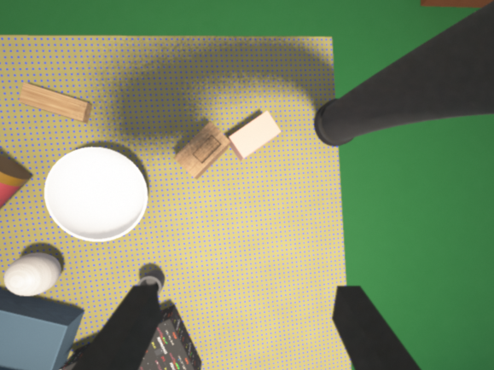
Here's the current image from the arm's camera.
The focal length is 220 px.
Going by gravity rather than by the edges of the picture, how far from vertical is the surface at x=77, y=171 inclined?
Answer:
37 degrees
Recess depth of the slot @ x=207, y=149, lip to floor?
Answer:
11 millimetres
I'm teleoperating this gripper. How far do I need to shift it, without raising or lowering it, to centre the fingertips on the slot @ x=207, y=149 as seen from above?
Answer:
111 millimetres
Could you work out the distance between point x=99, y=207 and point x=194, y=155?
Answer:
199 millimetres
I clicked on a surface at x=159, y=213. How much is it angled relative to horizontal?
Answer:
0 degrees
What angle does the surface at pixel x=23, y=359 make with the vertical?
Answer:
90 degrees
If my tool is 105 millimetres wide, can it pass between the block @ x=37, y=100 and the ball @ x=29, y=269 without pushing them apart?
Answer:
Yes
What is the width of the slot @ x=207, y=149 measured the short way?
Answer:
22 millimetres
